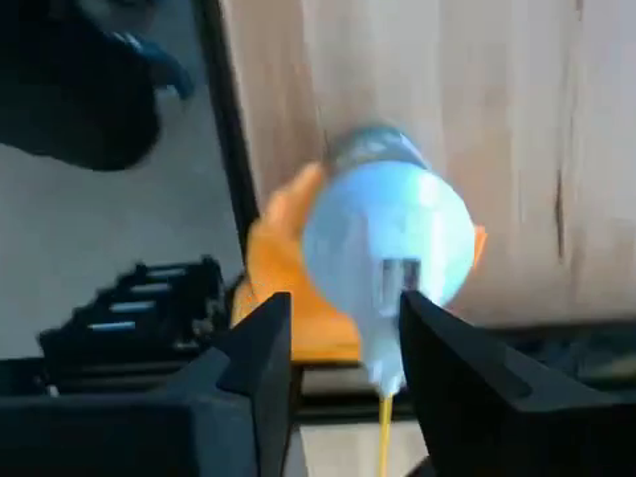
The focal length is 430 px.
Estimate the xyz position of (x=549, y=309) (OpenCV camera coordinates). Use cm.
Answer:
(18.0, 5.5, 33.4)

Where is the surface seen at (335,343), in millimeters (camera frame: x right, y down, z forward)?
(14, 80, 328)

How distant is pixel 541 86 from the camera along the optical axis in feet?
0.923

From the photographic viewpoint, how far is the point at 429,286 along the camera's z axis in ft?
0.439

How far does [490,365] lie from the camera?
69mm

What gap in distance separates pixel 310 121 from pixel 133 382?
0.898 ft

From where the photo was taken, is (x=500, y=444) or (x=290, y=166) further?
(x=290, y=166)

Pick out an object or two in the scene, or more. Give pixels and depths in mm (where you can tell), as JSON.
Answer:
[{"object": "small soft bright-orange microfiber cloth", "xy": [288, 286]}, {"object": "white plastic spray bottle", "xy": [388, 245], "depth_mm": 137}]

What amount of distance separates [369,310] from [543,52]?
9.40 inches

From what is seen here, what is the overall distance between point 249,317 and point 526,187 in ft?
0.902

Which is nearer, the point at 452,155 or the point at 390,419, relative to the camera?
the point at 452,155

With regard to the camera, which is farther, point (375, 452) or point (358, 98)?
point (375, 452)

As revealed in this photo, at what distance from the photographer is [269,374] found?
7.5cm

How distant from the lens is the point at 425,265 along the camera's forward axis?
0.136 meters

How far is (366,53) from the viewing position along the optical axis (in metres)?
0.285

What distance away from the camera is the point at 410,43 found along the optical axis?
28.1 cm

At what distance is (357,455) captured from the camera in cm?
38.3
